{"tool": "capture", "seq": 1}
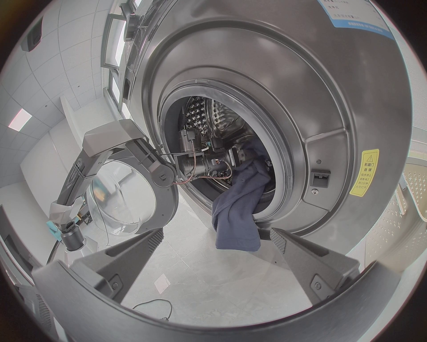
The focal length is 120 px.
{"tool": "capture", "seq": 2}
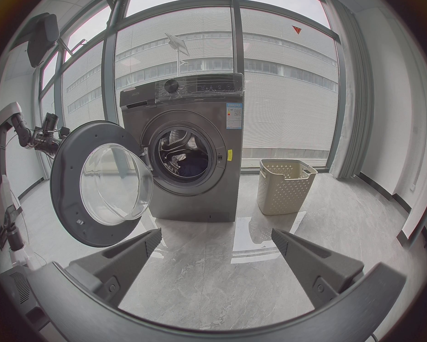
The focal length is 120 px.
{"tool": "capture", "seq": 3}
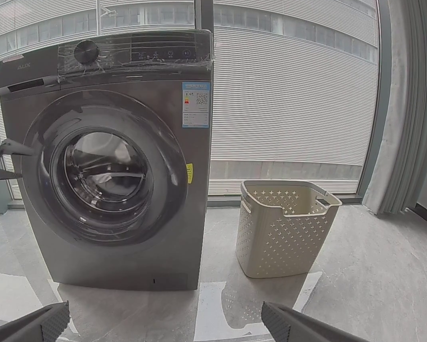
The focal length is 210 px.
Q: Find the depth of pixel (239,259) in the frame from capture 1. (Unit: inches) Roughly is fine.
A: 17 in
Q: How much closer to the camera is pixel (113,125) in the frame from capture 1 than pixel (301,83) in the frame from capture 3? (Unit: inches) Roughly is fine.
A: 45 in
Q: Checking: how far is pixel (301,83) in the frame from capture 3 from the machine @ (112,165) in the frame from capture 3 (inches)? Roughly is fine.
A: 51 in
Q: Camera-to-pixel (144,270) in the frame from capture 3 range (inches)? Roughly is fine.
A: 25 in
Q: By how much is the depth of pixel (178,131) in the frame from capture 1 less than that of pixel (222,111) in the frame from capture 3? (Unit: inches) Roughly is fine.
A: 38 in
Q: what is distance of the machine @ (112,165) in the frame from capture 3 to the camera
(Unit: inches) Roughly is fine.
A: 22 in
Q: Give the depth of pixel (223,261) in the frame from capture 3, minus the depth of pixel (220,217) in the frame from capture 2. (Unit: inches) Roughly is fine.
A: 7 in
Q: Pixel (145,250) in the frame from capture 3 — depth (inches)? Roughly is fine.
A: 24 in
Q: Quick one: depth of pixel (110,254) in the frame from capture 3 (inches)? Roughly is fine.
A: 23 in
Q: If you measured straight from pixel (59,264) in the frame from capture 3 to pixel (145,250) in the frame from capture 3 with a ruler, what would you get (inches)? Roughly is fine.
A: 14 in
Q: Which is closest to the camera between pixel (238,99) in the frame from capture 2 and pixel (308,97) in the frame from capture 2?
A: Pixel (238,99) in the frame from capture 2
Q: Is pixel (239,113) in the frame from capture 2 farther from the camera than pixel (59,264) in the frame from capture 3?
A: No
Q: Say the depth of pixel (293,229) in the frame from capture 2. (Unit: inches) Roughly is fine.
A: 26 in
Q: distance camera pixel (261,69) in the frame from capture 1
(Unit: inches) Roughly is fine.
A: 3 in
